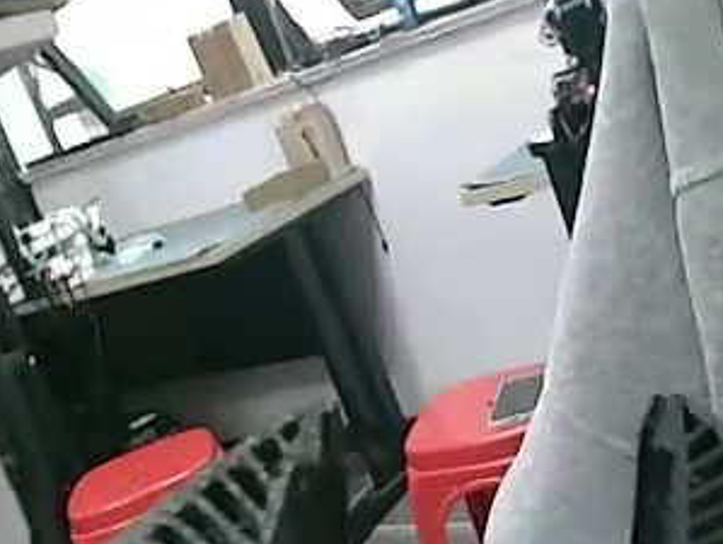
[INFO] the point at <267, 85> depth value (feet): 8
[INFO] the point at <467, 126> z distance from camera (feet): 7
[INFO] the point at <371, 139> depth value (feet): 8
